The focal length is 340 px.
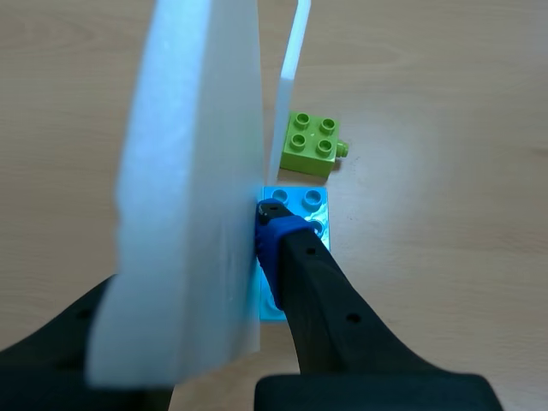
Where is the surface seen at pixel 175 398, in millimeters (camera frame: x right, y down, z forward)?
(-53, 99, 168)

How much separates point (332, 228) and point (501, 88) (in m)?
0.188

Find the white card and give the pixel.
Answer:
(188, 197)

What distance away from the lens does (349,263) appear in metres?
0.198

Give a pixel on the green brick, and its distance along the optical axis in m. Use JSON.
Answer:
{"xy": [310, 143], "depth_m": 0.203}

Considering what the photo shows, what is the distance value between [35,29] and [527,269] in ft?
1.288

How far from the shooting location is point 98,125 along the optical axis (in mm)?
229

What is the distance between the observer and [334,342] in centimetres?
6.1

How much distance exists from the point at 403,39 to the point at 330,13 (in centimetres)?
6.7

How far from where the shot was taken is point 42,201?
0.205 metres

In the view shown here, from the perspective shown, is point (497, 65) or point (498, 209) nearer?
point (498, 209)

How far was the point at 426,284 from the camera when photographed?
0.198m

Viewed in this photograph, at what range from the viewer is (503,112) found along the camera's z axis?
25.4 cm

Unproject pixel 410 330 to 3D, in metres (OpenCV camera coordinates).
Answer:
(0.074, 0.071, 0.187)

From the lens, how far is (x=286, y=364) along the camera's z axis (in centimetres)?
17.7

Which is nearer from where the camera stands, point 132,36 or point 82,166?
point 82,166

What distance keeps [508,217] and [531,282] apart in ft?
0.140

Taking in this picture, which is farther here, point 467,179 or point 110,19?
point 110,19

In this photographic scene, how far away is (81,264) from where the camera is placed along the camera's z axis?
0.630ft
